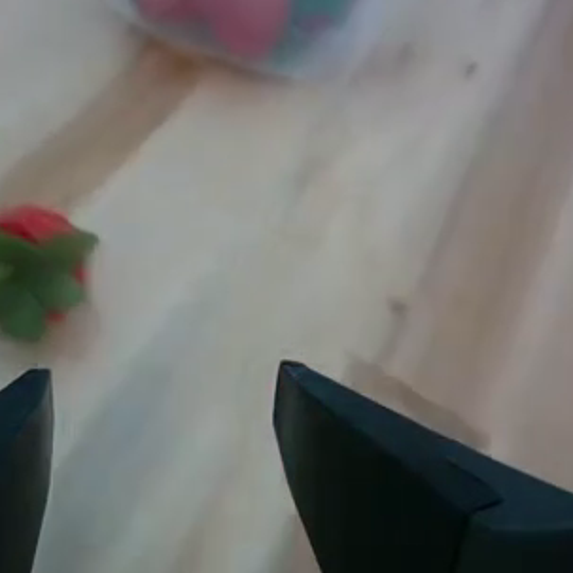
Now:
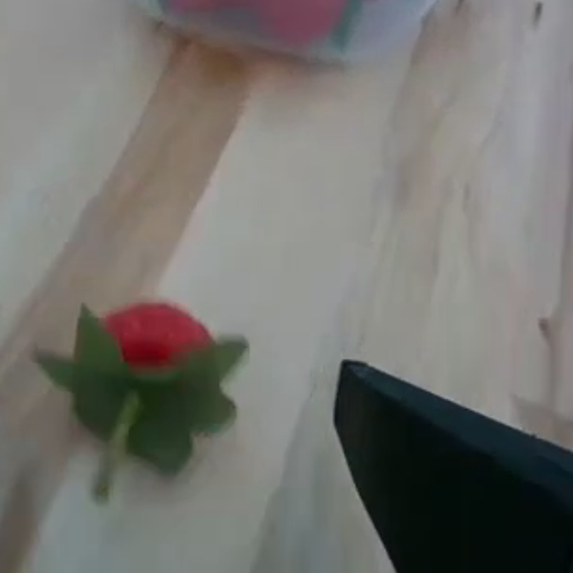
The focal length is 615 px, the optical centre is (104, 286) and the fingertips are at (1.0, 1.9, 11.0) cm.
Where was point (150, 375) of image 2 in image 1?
[16, 247]
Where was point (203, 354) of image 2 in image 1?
[60, 239]
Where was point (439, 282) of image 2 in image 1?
[314, 258]
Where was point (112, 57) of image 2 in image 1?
[87, 47]
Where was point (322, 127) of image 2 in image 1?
[249, 127]
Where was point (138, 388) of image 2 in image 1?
[10, 262]
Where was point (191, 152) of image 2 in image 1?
[129, 127]
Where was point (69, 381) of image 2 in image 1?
out of view
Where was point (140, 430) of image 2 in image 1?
[1, 292]
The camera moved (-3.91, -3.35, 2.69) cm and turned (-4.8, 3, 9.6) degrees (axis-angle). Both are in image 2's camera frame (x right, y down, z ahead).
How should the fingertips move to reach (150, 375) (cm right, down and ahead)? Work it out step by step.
In image 1: (16, 247)
Lens distortion: small
Corrected for the turn = (16, 247) rotated by (4.8, -3, -9.6) degrees = (-28, 213)
Shift in x = -28 - 150 = -178 px
Pixels from centre = -28 - 104 = -132 px
Depth = (focal length · move right - pixels from centre · move ahead) / shift = (615 · (-3.91) - (-132) · 2.69) / (-178) = (-2404.65 - (-355.08)) / (-178) = -2049.57 / (-178) = 11.5 cm
Right of the camera = (x - centre x) · depth / focal length = (150 - 104) · 11.5 / 615 = 0.9 cm
Down from the camera = (y - centre y) · depth / focal length = (375 - 286) · 11.5 / 615 = 1.7 cm
From the fingertips = (right, down, depth) - fingertips = (0.9, 1.7, 11.5) - (1.0, 1.9, 11.0) = (-0.1, -0.2, 0.5) cm
Between the fingers? maybe
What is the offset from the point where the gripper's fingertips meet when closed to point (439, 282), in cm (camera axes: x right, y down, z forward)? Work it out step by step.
In image 1: (314, 258)
Lens distortion: small
Corrected for the turn = (314, 258) rotated by (4.8, -3, -9.6) degrees = (269, 175)
Shift in x = 269 - 439 = -170 px
Pixels from centre = 269 - 104 = 165 px
Depth = (focal length · move right - pixels from centre · move ahead) / shift = (615 · (-3.91) - 165 · 2.69) / (-170) = (-2404.65 - 443.85) / (-170) = -2848.5 / (-170) = 16.8 cm
Right of the camera = (x - centre x) · depth / focal length = (439 - 104) · 16.8 / 615 = 9.2 cm
Down from the camera = (y - centre y) · depth / focal length = (282 - 286) · 16.8 / 615 = -0.1 cm
From the fingertips = (right, down, depth) - fingertips = (9.2, -0.1, 16.8) - (1.0, 1.9, 11.0) = (8.2, -2.0, 5.8) cm
Between the fingers? no
